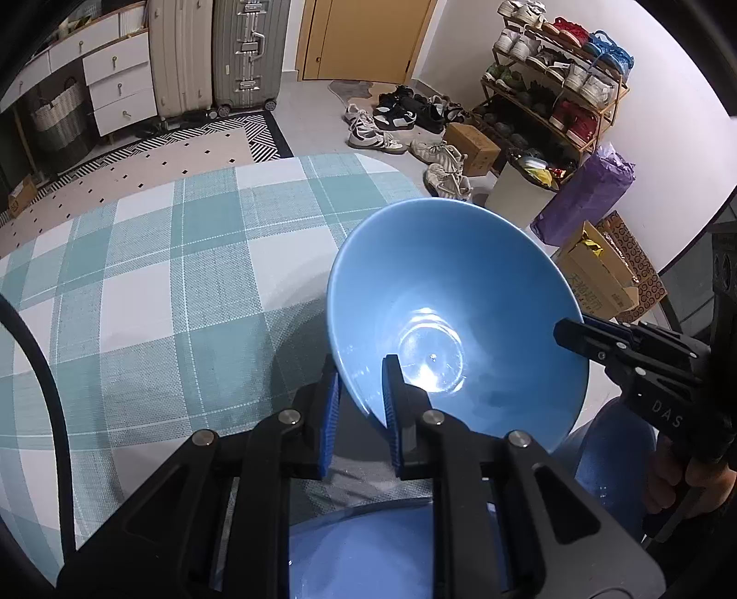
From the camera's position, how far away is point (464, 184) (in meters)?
1.240

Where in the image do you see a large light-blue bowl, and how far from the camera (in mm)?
(460,314), 204 mm

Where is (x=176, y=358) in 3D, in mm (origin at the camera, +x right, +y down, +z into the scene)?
(-154, 60, 193)

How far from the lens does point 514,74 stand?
113.9 cm

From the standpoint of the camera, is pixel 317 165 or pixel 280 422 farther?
pixel 317 165

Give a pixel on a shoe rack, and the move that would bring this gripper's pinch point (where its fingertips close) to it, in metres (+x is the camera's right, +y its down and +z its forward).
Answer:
[552,92], offset (1.089, -1.135, 0.889)

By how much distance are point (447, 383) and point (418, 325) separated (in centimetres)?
4.8

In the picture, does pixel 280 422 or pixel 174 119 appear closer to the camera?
pixel 280 422

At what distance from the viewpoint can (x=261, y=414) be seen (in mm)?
184

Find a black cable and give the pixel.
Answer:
(41, 368)

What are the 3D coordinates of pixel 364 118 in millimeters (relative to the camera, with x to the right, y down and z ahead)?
(22, -992, 1444)

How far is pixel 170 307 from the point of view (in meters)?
0.203

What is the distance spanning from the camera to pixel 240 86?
1.223 meters

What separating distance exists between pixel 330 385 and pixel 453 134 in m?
1.699

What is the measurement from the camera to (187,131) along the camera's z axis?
125.6 centimetres

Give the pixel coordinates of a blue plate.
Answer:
[368, 553]

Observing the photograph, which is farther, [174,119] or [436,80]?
[436,80]

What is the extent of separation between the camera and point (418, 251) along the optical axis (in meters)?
0.189

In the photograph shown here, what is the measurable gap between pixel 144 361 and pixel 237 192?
20.0 cm

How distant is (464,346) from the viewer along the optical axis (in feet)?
0.658

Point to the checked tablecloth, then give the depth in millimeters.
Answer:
[137, 286], 198 millimeters

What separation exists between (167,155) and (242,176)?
4.500 ft
